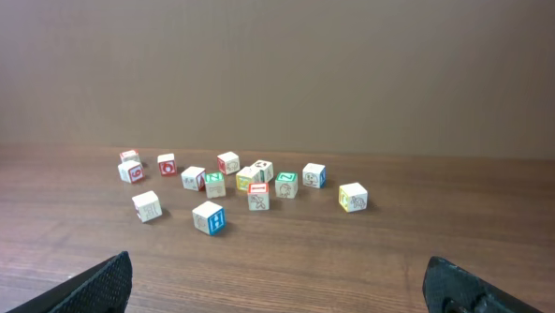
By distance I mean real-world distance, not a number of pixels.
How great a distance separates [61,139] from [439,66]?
0.85 m

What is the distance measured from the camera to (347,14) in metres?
0.52

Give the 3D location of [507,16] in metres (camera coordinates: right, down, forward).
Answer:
(0.364, -0.221, 0.476)

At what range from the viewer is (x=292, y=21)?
1.758ft

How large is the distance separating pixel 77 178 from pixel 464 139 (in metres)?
0.74

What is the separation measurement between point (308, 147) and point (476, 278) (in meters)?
0.56

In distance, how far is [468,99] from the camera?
540mm

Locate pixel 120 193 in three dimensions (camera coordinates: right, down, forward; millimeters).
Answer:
(-270, 64, 520)

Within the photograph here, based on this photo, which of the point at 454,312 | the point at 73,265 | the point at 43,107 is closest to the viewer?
the point at 454,312

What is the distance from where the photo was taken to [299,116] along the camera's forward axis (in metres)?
0.61

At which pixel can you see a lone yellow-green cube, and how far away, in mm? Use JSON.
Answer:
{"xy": [353, 197], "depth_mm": 432}

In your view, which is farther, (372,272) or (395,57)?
(395,57)

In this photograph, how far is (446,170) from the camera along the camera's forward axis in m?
0.54

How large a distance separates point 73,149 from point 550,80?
976 millimetres

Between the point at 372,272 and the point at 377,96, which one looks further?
the point at 377,96

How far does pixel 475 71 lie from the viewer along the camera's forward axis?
518 mm

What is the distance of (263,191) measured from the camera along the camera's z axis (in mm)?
449

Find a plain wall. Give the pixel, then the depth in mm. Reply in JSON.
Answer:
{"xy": [281, 67], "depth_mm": 575}

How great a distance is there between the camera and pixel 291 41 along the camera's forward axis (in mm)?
551
